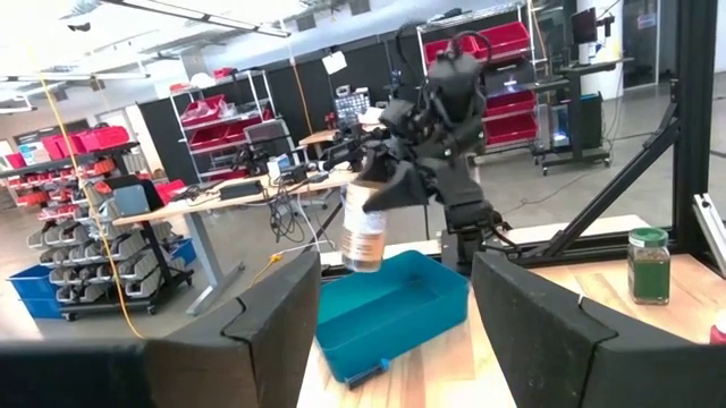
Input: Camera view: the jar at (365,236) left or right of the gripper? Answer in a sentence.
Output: To line up with the jar at (365,236), the gripper must shift left.
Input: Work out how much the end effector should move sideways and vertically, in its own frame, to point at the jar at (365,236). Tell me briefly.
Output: Move 1.2 centimetres to the left and 14.3 centimetres down.
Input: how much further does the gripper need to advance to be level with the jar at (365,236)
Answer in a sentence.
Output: To be level with the jar at (365,236), the gripper must still advance 34.0 centimetres.
